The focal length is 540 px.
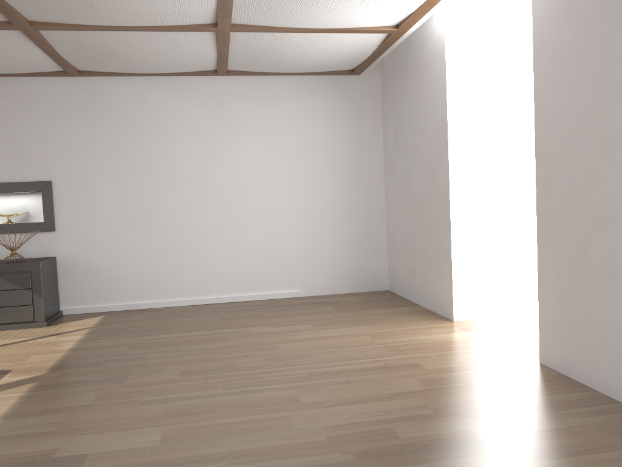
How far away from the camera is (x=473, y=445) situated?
223cm

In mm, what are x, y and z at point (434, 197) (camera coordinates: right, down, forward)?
(1079, -310, 4704)

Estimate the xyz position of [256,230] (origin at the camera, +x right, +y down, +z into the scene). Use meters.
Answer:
(-0.59, -0.04, 5.83)

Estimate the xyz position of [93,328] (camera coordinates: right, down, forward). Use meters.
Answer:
(-1.94, 0.85, 4.81)

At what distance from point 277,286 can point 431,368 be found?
2875 mm

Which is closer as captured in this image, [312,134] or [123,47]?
[123,47]

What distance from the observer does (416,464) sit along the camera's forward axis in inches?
82.5

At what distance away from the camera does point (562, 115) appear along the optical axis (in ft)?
9.63

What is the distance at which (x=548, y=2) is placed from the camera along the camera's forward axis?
300 centimetres

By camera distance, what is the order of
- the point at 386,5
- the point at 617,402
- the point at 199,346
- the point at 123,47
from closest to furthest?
the point at 617,402 → the point at 386,5 → the point at 199,346 → the point at 123,47

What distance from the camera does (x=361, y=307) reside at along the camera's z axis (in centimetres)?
519

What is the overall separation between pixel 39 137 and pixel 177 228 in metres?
1.62

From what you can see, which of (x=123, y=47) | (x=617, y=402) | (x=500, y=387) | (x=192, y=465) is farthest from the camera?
(x=123, y=47)

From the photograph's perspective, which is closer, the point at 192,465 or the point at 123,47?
the point at 192,465

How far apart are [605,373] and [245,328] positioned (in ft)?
8.98

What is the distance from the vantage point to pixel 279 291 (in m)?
5.91

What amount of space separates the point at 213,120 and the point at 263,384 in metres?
3.40

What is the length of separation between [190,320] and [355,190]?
90.2 inches

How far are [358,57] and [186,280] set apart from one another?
286 centimetres

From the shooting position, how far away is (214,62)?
16.4 ft

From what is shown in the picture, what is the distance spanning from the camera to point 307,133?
588cm

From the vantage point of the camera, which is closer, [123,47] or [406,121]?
[123,47]

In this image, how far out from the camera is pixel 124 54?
4.45m
